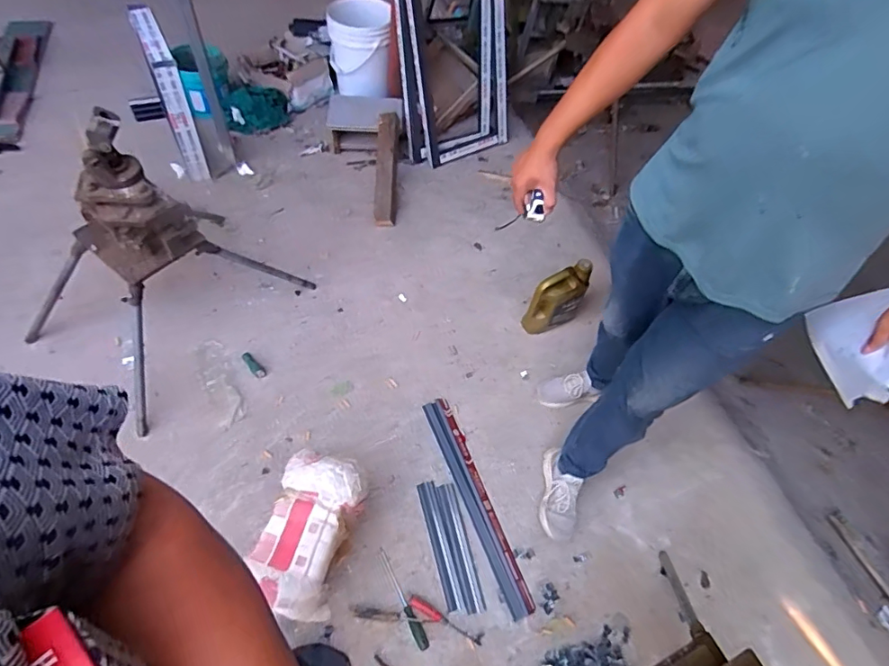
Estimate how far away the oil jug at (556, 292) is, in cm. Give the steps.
Endpoints: (579, 260), (545, 331)
Real span ≈ 26.5 cm
Apparent span = √((579 - 545)² + (331 - 260)²) = 79 px
Focal length ≈ 500 px
Depth = focal length × real span / apparent span = 500 × 26.5 / 79 = 167.7 cm
